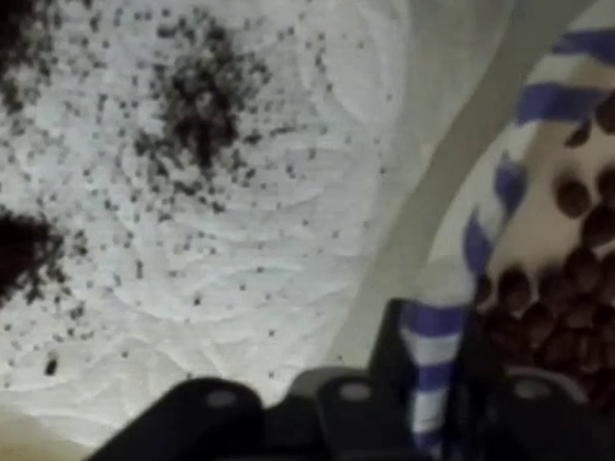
Work out how far the surface at 556,123 is from the camera's viewpoint.
(A) 14.1 cm (B) 3.0 cm (C) 8.4 cm (D) 5.0 cm
-> A
Can you tell how far the surface at 557,25 is from the camera?
(A) 50.7 cm (B) 36.0 cm (C) 18.1 cm (D) 25.6 cm
-> C
How far is the surface at 289,261 away from the surface at 281,23?
(A) 22.5 cm (B) 4.8 cm (C) 2.2 cm (D) 10.4 cm
-> B
Distance, the surface at 413,248 to the surface at 557,25?
(A) 9.2 cm (B) 5.3 cm
-> B
Depth of the surface at 528,444 from the viewer?
(A) 6.8 cm (B) 4.1 cm (C) 2.4 cm (D) 11.3 cm
-> D
Give me the depth of the surface at 413,248.
(A) 6.5 cm (B) 11.1 cm (C) 19.0 cm
-> C
Compute the depth of the surface at 281,23 in camera coordinates.
(A) 16.1 cm (B) 27.7 cm
-> A
How much distance separates the camera from the surface at 516,403?
(A) 6.3 cm (B) 12.5 cm (C) 3.2 cm (D) 1.6 cm
-> B
